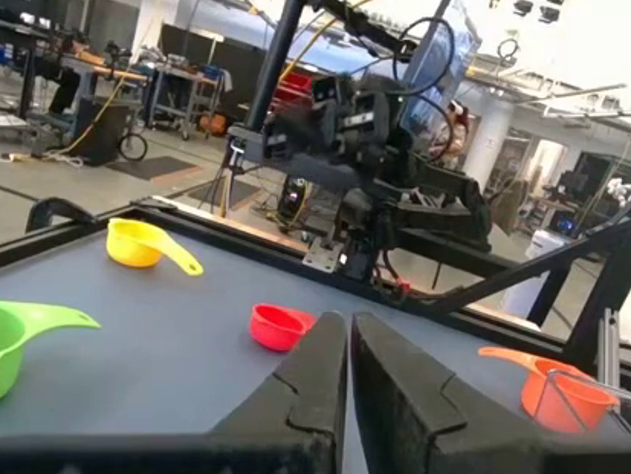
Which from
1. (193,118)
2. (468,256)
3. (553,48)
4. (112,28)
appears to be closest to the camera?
(468,256)

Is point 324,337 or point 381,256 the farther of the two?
point 381,256

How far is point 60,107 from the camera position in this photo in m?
4.584

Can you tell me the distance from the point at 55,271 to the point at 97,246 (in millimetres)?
97

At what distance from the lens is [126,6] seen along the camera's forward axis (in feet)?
15.789

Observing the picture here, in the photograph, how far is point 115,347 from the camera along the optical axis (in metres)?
0.435

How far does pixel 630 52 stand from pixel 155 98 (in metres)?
4.373

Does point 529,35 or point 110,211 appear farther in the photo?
point 529,35

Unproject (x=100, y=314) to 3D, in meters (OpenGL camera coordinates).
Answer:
(-0.212, -0.076, -0.479)

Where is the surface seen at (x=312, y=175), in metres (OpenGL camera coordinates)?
(-0.005, 0.089, -0.719)

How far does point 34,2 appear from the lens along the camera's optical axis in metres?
4.040

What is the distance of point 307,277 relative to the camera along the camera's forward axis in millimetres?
772

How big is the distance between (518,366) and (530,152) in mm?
4076

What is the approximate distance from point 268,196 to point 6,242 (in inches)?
172.73

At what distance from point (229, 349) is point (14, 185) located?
3.542 m

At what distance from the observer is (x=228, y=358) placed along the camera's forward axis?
1.573ft

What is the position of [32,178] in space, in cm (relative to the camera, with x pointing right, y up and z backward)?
(-211.0, 43.9, -363.0)

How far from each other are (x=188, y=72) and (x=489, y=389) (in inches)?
199.49

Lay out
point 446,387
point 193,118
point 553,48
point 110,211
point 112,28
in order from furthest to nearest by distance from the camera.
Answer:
point 193,118 → point 112,28 → point 553,48 → point 110,211 → point 446,387

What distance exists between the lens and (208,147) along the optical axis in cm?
562.2

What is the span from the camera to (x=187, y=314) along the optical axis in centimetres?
54.0

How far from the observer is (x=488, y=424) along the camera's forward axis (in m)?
0.060

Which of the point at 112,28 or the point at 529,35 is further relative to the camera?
the point at 112,28
